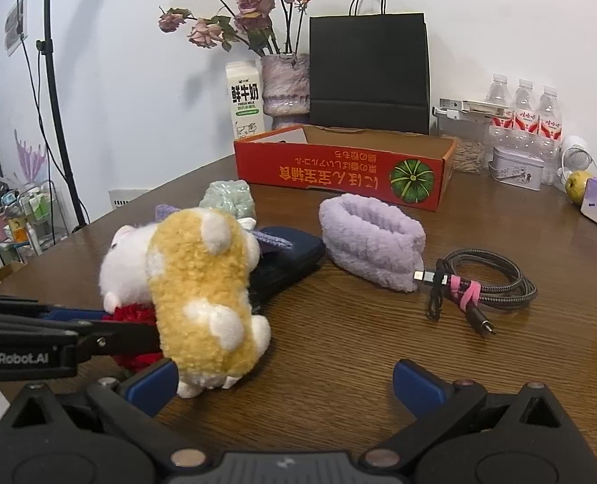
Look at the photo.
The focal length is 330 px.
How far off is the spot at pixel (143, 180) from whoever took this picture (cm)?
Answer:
about 114.5 centimeters
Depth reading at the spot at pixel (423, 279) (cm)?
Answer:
about 23.9 centimeters
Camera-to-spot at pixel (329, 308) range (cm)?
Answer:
about 24.0 centimeters
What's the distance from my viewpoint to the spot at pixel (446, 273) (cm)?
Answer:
about 23.0 centimeters
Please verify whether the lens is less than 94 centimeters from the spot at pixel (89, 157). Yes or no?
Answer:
no
